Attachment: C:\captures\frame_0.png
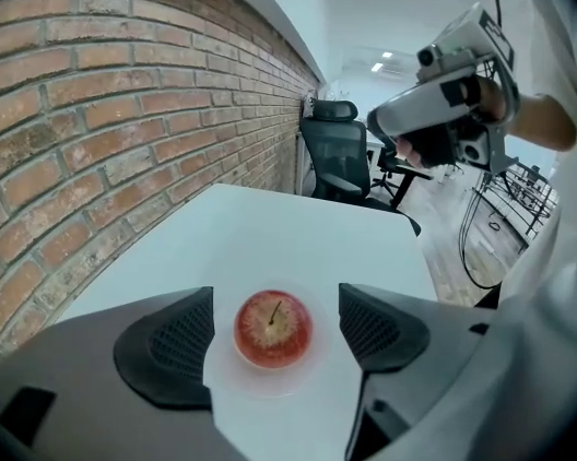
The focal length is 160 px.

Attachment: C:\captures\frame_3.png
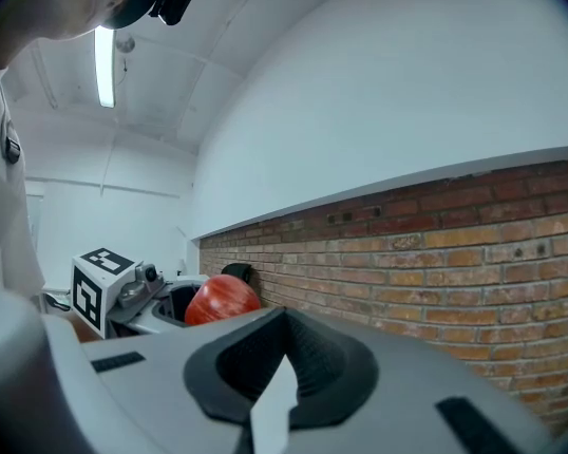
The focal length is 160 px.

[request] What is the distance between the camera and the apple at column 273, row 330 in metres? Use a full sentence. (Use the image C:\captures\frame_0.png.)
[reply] The camera sees the apple at column 273, row 330 at a depth of 0.133 meters.
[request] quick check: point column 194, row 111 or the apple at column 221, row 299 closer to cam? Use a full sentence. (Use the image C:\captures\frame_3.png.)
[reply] The nearer to the camera, of point column 194, row 111 and the apple at column 221, row 299, is the apple at column 221, row 299.
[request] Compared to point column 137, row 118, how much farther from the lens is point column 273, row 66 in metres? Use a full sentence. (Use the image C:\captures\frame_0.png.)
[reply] The depth of point column 273, row 66 exceeds that of point column 137, row 118 by 0.433 meters.
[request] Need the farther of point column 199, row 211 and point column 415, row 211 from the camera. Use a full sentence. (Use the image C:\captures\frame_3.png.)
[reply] Seen from the camera, of point column 199, row 211 and point column 415, row 211 the further one is point column 199, row 211.
